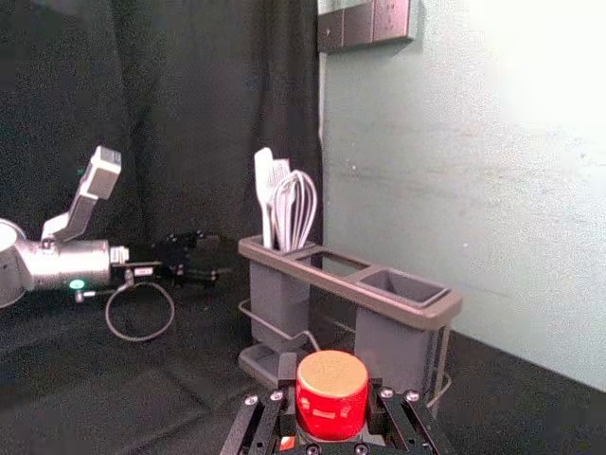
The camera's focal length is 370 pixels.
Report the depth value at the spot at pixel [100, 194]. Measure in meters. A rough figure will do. Its depth is about 0.39 m.
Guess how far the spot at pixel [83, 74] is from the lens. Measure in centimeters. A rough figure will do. Maybe 74 cm.
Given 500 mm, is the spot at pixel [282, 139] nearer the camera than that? no
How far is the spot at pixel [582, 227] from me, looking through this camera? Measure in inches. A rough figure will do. Roughly 26 in.
